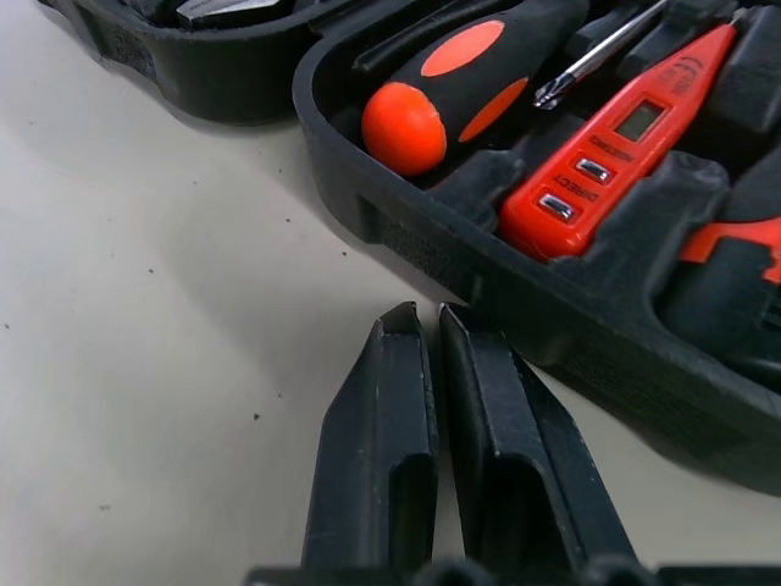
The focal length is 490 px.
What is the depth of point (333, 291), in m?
0.11
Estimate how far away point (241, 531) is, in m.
0.08
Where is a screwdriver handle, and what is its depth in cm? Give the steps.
Pixel: (464, 72)
Edge pixels: (446, 35), (503, 111)
Size in pixels = √((503 - 446)² + (111 - 35)²) = 95 px
True size ≈ 2.2 cm
Depth = focal length · true size / size in pixels = 490 · 2.2 / 95 = 11.3 cm
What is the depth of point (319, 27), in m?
0.12
